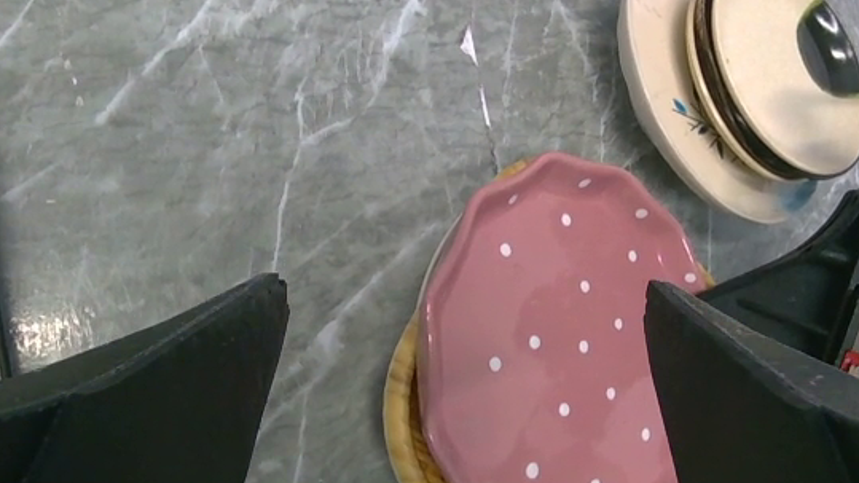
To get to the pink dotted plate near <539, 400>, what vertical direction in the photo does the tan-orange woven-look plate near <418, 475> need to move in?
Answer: up
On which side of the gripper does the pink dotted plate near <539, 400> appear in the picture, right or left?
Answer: right
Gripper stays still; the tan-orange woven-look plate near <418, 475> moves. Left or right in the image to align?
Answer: right
